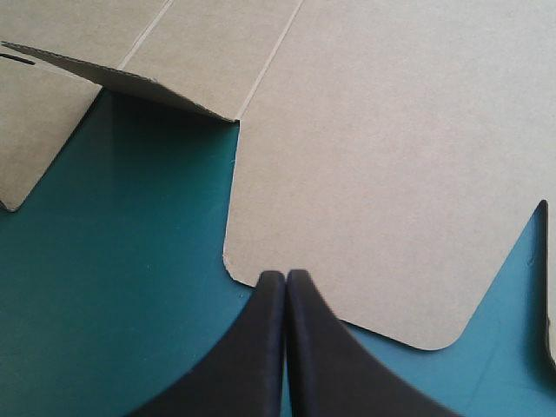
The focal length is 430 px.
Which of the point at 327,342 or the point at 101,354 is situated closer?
the point at 327,342

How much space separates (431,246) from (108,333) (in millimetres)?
174

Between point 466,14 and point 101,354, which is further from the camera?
point 466,14

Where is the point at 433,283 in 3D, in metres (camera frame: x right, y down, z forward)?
(0.080, 0.049, 0.223)

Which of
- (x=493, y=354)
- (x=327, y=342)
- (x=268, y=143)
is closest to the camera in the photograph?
(x=327, y=342)

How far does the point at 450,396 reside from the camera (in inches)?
7.84

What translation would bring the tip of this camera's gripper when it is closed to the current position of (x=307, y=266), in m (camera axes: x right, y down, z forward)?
(0.015, 0.009, 0.107)

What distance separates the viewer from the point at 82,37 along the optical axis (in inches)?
12.35

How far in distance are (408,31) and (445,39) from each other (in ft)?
0.085

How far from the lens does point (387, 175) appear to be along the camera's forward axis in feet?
0.834

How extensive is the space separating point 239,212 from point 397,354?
11.0 centimetres

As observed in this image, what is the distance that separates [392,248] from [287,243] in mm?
57

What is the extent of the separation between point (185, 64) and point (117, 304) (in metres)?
0.166

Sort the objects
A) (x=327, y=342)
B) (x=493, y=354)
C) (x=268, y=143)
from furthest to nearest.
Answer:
(x=268, y=143), (x=493, y=354), (x=327, y=342)

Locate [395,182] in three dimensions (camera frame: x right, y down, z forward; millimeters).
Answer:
(69, -3, 252)

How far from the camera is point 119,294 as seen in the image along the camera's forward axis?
0.226 meters

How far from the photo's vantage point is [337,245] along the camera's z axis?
0.768 ft

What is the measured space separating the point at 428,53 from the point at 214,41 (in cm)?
15.2

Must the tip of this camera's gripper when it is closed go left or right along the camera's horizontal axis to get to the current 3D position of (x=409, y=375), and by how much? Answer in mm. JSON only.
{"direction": "right", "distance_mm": 61}

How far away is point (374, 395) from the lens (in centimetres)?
6.4

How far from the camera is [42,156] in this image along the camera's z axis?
269 mm

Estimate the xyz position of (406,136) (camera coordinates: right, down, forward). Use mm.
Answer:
(80, -32, 268)

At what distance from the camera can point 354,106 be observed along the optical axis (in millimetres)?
280

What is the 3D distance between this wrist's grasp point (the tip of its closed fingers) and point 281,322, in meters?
0.029

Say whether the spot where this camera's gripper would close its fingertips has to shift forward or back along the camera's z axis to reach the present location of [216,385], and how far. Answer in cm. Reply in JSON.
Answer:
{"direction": "back", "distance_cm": 5.5}

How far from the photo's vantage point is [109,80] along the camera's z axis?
24.5 cm
